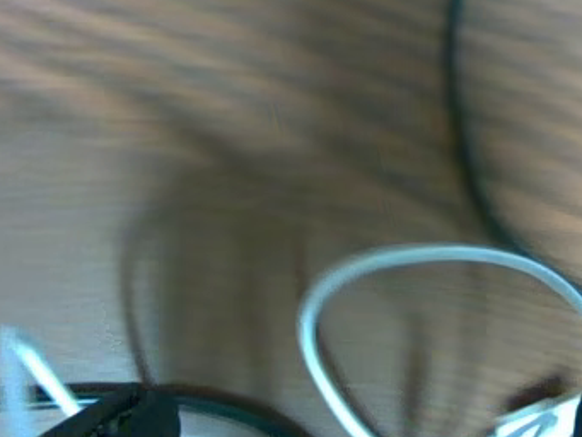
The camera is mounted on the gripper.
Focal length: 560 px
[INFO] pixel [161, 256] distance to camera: 16.6 cm
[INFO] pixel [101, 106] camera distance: 17.0 cm
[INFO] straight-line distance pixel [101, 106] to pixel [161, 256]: 4.6 cm
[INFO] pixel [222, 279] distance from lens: 16.6 cm
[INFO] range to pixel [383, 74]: 17.6 cm
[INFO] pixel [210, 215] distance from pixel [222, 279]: 1.9 cm
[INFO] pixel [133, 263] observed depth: 16.5 cm
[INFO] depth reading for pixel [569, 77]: 18.0 cm
